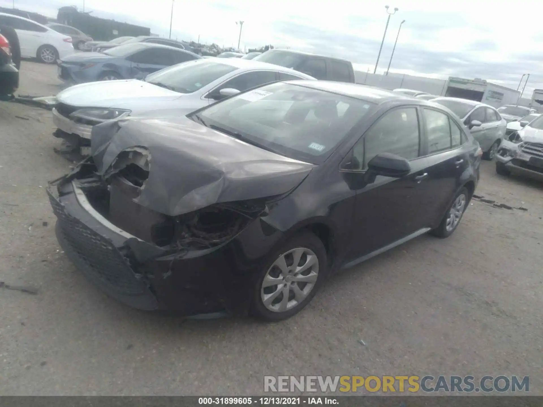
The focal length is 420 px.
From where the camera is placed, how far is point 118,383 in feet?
7.84

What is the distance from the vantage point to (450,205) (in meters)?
4.96

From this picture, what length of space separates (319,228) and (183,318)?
116 cm

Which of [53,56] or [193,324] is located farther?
[53,56]

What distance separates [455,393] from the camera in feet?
9.32

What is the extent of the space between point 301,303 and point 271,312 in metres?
0.29

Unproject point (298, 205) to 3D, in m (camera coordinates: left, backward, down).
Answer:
(-0.18, -2.84, 0.02)

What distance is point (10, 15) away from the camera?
16.1 m

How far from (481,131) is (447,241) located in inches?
266

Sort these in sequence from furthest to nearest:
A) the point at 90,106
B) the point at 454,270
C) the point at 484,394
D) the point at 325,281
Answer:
1. the point at 90,106
2. the point at 454,270
3. the point at 325,281
4. the point at 484,394

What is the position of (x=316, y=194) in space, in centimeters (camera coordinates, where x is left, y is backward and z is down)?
(-31, -297, -6)

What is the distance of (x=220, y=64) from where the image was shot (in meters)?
7.11

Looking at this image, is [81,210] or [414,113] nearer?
[81,210]

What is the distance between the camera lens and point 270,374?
2.66m

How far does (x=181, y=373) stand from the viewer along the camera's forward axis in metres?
2.54

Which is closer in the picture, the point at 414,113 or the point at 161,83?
the point at 414,113

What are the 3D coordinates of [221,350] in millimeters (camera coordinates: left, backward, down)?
(329, -2781, 971)

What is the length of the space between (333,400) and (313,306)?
0.93 m

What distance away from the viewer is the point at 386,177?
3.61 m

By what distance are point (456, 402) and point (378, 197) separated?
63.2 inches

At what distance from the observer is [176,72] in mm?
7090

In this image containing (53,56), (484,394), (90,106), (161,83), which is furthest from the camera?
(53,56)

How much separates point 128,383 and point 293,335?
3.87 ft
